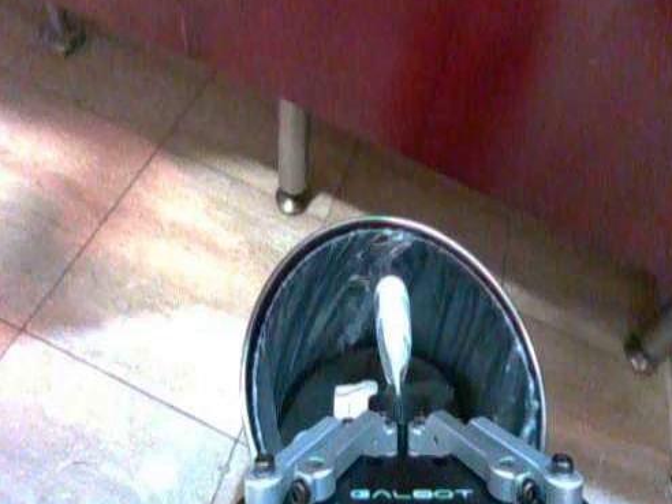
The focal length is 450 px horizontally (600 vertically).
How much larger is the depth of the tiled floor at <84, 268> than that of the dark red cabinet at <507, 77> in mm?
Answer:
220 mm.
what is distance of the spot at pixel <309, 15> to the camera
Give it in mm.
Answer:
502 mm.
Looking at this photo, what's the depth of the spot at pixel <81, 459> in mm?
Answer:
559 mm.
